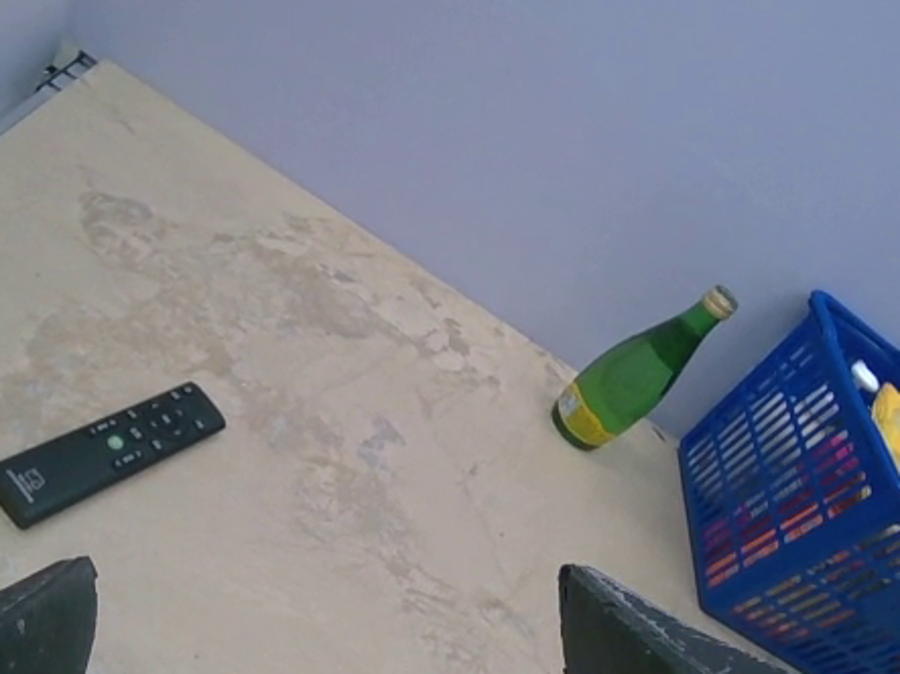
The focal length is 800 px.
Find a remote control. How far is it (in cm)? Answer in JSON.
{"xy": [78, 463], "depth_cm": 43.3}
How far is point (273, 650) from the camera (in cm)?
44.9
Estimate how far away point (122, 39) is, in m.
0.69
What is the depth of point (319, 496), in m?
0.54
